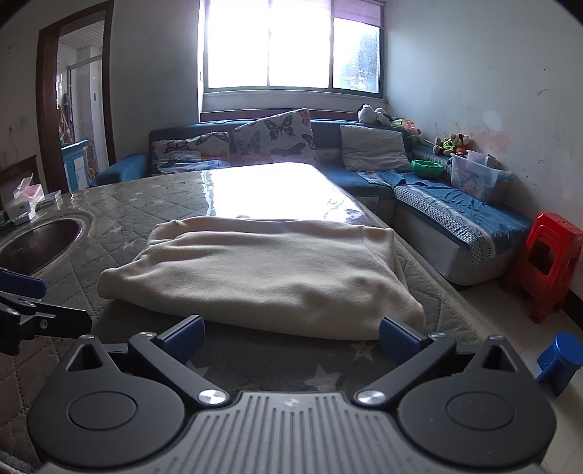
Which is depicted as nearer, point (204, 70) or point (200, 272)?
point (200, 272)

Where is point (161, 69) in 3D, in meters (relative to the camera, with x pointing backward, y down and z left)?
(-1.569, -1.468, 1.032)

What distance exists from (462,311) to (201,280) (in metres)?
0.235

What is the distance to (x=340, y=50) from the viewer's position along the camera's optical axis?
2.343 metres

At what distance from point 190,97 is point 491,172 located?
7.407ft

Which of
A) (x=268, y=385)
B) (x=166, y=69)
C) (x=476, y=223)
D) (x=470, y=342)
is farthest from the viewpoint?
(x=166, y=69)

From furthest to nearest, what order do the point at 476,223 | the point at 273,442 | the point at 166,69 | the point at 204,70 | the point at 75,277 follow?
the point at 204,70 → the point at 166,69 → the point at 476,223 → the point at 75,277 → the point at 273,442

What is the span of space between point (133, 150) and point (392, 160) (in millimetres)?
2125

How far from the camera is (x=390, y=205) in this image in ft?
5.518

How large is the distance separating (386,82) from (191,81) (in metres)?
2.180

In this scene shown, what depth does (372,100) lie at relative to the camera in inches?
103.45

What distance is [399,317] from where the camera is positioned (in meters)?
0.176

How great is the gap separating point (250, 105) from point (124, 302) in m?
2.707

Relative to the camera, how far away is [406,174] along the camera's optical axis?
1.828 metres

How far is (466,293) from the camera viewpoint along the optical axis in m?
1.237

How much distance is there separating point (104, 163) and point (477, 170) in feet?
16.277

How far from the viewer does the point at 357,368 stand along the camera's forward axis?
16.5 cm

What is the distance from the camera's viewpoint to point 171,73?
5.276ft

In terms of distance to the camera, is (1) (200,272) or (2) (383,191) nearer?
(1) (200,272)

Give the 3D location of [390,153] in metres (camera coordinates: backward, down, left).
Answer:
(-2.026, -0.845, -0.827)

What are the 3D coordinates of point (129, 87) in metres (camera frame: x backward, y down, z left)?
(-1.555, -1.351, 1.307)

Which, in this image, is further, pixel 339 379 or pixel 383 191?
pixel 383 191

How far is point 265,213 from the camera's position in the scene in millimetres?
384
